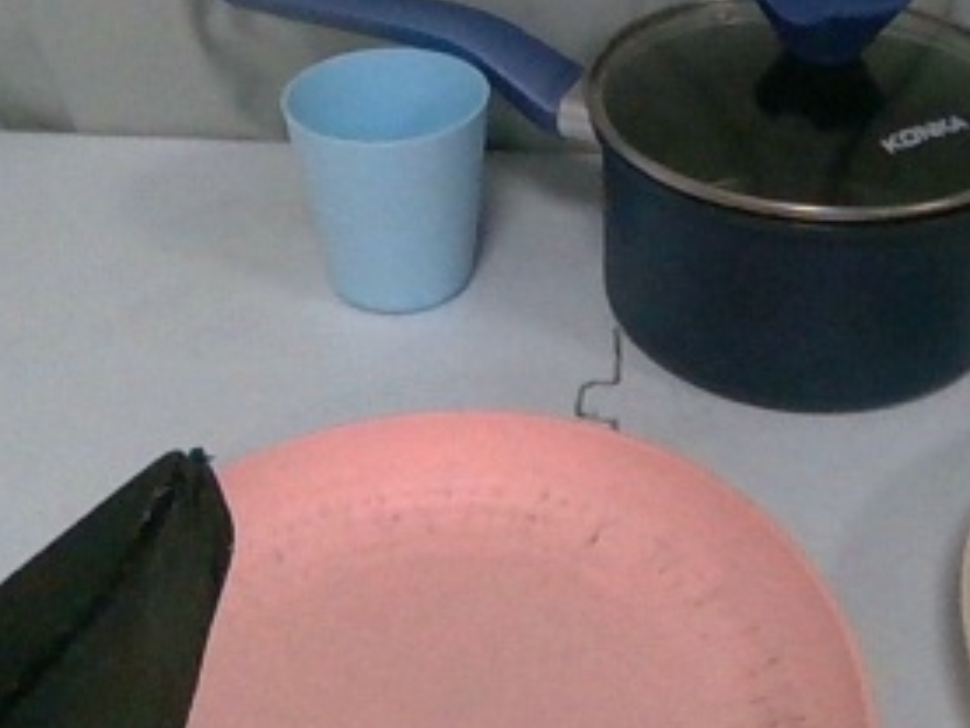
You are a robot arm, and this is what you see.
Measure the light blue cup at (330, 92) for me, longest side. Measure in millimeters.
102 millimetres.
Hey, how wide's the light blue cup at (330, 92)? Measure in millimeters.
65 millimetres.
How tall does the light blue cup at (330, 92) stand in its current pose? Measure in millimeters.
85 millimetres.
